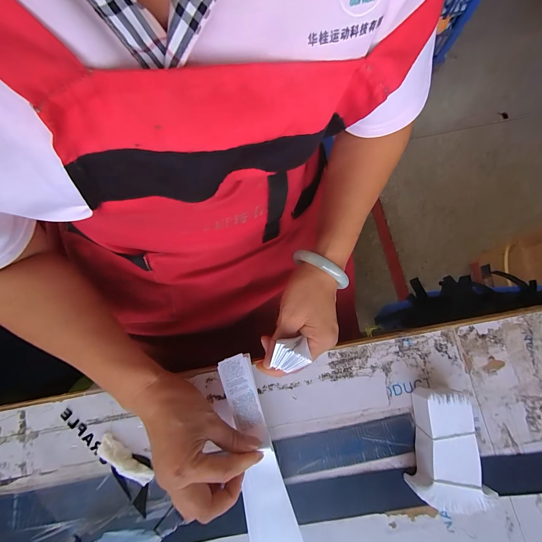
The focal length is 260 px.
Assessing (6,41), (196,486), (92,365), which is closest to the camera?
(6,41)

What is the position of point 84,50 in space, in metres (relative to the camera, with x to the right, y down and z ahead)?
(-0.099, -0.118, 0.140)

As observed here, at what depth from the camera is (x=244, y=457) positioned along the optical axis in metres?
0.258

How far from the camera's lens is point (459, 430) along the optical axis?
0.914 feet

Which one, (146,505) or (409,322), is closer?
(146,505)

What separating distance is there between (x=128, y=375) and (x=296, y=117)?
0.931 feet

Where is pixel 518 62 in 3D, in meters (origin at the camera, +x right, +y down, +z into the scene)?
(1.449, -1.223, 1.531)

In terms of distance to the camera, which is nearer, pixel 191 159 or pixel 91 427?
pixel 191 159

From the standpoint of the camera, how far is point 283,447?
0.306 meters

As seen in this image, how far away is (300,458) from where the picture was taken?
11.92 inches

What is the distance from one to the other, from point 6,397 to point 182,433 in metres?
0.743

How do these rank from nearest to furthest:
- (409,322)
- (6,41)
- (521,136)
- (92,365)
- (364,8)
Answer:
(6,41) < (364,8) < (92,365) < (409,322) < (521,136)

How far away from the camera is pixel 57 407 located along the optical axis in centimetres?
31.9

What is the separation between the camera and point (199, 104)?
0.554 ft

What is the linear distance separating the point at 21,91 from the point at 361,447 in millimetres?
409

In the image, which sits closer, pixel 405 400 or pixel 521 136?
pixel 405 400

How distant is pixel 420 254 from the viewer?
1.126 m

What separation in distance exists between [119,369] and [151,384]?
3.9cm

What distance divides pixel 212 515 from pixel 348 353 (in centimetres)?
21.1

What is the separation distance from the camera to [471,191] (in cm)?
122.0

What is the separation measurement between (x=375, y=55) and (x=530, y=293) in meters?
0.867

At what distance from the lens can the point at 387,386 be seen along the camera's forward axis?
1.053 ft

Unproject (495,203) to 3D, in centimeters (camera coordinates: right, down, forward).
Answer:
(101.0, -30.5, 117.6)
